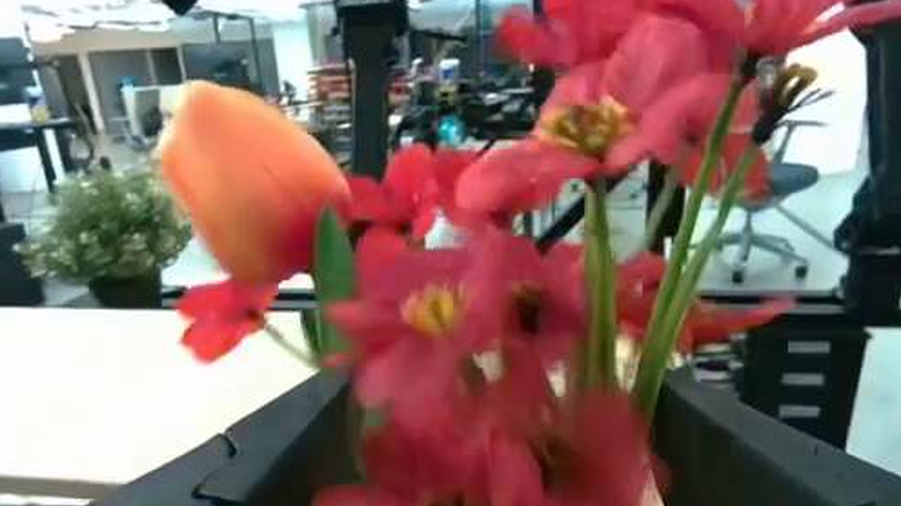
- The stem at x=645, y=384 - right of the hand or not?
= yes
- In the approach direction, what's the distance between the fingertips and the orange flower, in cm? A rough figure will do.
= 2
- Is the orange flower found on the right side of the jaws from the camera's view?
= no
